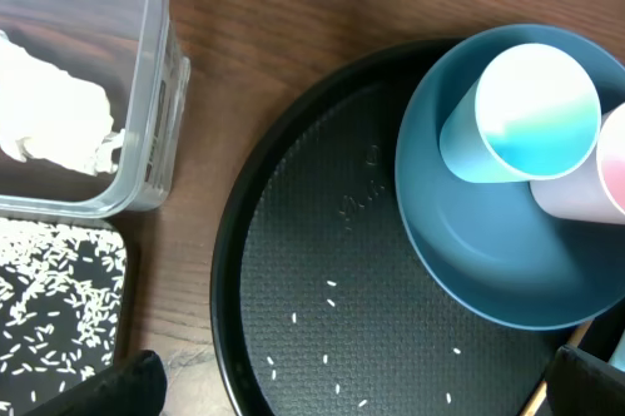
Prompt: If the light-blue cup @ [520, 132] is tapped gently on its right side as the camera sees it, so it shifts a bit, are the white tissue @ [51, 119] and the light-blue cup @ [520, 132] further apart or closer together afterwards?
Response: closer together

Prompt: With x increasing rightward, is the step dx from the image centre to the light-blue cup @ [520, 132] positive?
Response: yes

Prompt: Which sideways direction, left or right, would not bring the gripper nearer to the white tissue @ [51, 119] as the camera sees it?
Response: right

